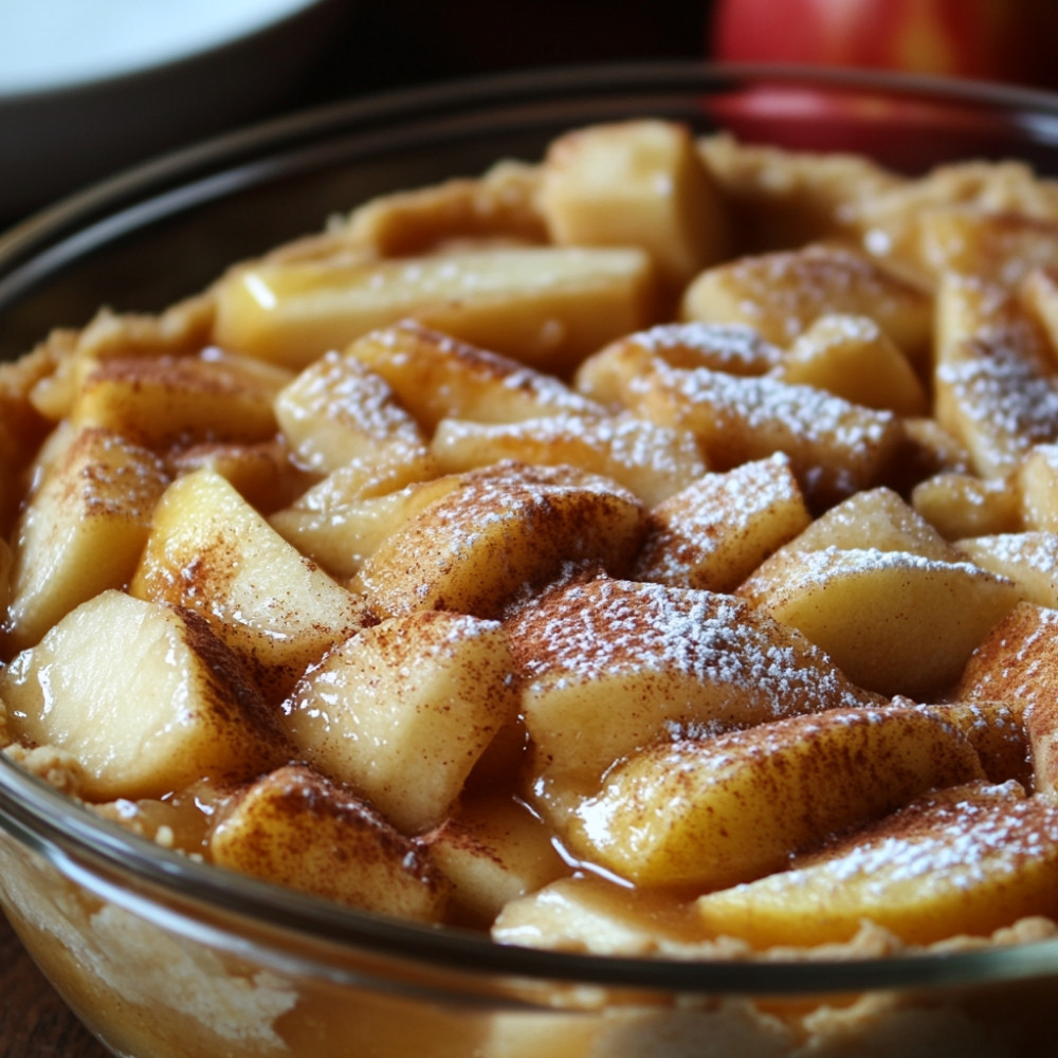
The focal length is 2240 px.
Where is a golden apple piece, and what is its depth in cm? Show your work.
Location: (445, 301)
Opposite edges: (217, 310), (652, 294)
Size in the image = √((652 - 217)² + (310 - 294)²) = 435 px
True size ≈ 6.3 cm
Depth = focal length · true size / size in the image = 2240 · 6.3 / 435 = 32.4 cm
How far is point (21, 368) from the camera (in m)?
0.320
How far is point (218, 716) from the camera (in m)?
0.246
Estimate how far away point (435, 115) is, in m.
0.387
